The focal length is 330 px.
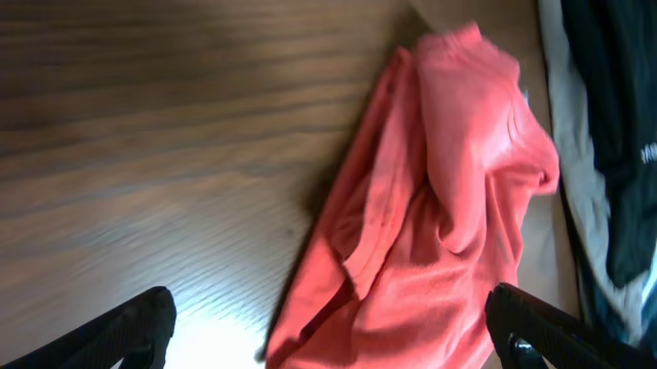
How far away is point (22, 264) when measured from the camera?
13.8 centimetres

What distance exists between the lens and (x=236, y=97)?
183 millimetres

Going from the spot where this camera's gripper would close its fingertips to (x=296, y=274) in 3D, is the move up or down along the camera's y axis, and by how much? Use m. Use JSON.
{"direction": "down", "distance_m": 0.021}

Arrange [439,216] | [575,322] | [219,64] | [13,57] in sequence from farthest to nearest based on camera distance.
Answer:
1. [439,216]
2. [219,64]
3. [13,57]
4. [575,322]

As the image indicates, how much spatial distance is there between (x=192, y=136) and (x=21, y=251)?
8.5 cm

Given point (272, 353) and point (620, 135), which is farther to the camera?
point (620, 135)

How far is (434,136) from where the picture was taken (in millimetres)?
197

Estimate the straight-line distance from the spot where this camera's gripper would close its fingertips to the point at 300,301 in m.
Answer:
0.11

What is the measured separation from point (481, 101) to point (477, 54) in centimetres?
3.6

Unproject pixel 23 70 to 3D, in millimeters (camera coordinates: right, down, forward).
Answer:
(-126, -47, 136)

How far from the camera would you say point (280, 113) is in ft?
0.65

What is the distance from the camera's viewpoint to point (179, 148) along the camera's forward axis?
0.551 ft

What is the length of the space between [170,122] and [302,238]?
99mm

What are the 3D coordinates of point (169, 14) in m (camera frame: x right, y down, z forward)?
(-0.080, -0.084, 0.163)

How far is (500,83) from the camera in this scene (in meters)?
0.21

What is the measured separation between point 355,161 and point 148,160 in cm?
11.8

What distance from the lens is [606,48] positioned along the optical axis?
0.36m

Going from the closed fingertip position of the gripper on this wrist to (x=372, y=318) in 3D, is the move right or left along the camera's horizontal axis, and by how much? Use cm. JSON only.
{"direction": "right", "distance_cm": 2.4}

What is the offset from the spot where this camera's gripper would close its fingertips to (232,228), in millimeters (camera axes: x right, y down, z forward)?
(-54, -10, 89)

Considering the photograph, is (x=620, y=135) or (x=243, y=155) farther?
(x=620, y=135)

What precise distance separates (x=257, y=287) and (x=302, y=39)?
0.495ft

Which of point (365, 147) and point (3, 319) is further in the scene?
point (365, 147)

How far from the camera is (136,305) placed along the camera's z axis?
0.08 m

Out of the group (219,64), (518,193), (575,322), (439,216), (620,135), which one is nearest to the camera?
(575,322)

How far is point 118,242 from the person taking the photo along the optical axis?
15.5cm

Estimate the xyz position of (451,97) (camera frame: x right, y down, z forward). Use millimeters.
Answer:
(72, -52, 199)

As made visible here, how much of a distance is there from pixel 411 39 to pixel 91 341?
25.8 cm
